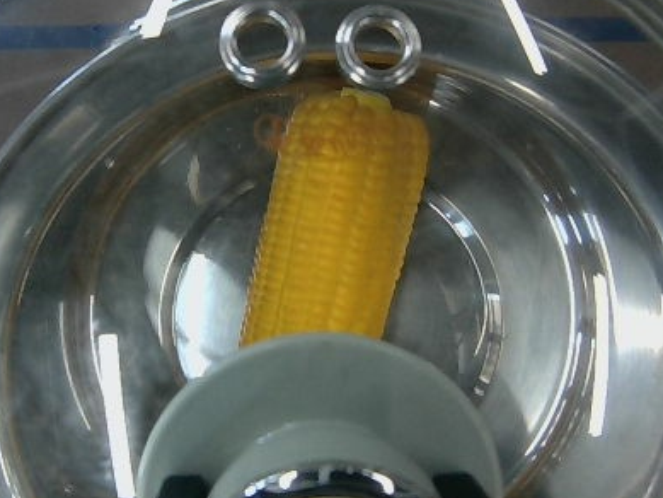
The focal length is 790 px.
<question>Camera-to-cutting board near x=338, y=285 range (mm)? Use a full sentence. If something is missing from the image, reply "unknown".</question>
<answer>unknown</answer>
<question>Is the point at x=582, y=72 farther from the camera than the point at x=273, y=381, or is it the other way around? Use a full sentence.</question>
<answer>Comparing the point at x=273, y=381 and the point at x=582, y=72, the more distant object is the point at x=582, y=72.</answer>
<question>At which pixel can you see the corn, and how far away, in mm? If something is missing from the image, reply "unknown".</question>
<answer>x=340, y=225, 255 mm</answer>
